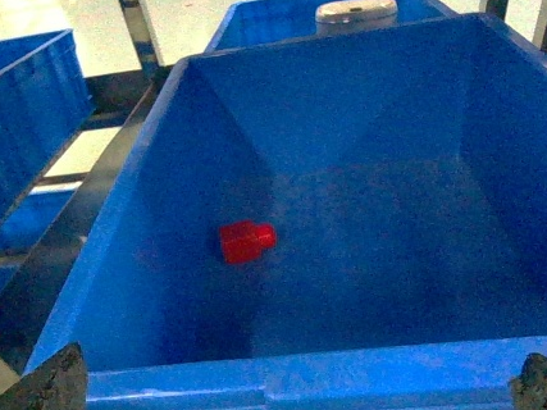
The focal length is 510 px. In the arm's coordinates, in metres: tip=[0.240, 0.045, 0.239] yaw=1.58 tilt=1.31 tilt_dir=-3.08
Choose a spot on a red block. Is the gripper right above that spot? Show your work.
Red block: pixel (247, 242)
Where the gripper would land: below the image
Error right in the image ≈ -0.076 m
Error up in the image ≈ 0.335 m
Image right, in the arm's axes = (cos(yaw), sin(yaw)) = (cos(1.58), sin(1.58)) = (-0.009, 1.000)
Image up, in the arm's axes = (-sin(yaw), cos(yaw)) = (-1.000, -0.009)
Move = error right × image right + error up × image up = -0.076 × (-0.009, 1.000) + 0.335 × (-1.000, -0.009) = (-0.334, -0.079) m
Target = tip + move = (0.240, 0.045) + (-0.334, -0.079) = (-0.094, -0.034) m
Length of the move = √((-0.334)² + (-0.079)²) = 0.343 m
Lined up (within 0.02 m)? 0.343 ≥ 0.02, so no
